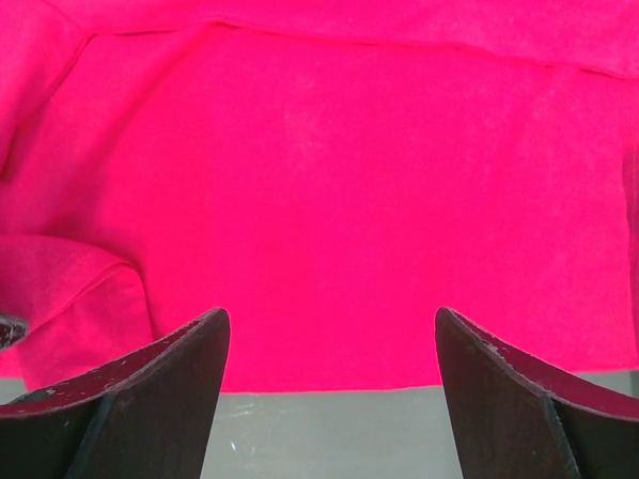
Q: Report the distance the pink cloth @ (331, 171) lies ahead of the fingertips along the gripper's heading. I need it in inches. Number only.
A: 6.3
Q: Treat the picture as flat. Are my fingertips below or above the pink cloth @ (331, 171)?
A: below
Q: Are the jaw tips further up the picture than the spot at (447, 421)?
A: yes
